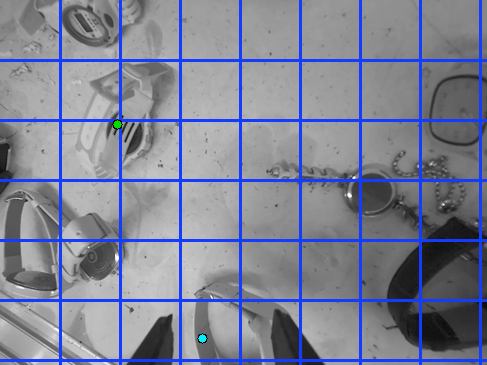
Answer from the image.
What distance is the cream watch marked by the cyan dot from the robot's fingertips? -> roughly 2.8 inches
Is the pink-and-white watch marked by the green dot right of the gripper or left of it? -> Confirmed: left.
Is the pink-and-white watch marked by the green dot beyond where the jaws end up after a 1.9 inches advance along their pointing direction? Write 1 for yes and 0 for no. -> 1
